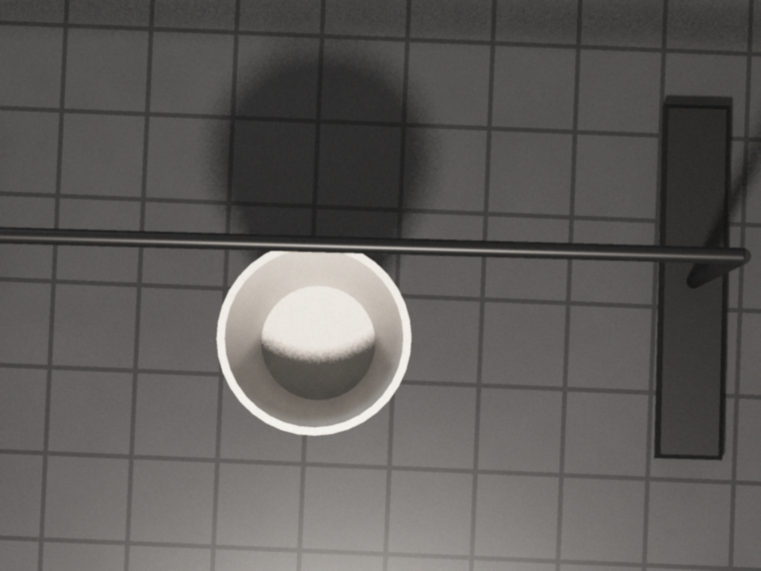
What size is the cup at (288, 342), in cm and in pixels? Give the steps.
Actual size ≈ 7.6 cm
Edges: (217, 341), (409, 346)
Apparent size = sqrt((409 - 217)^2 + (346 - 341)^2) = 192 px
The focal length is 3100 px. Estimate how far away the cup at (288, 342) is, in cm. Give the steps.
Depth = focal length * actual size / apparent size = 3100 * 7.6 / 192 = 122.7 cm
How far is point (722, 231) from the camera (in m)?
1.395
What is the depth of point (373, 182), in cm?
140.8
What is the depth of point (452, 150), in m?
1.409
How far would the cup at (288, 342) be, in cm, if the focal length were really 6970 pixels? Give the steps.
Depth = focal length * actual size / apparent size = 6970 * 7.6 / 192 = 275.9 cm
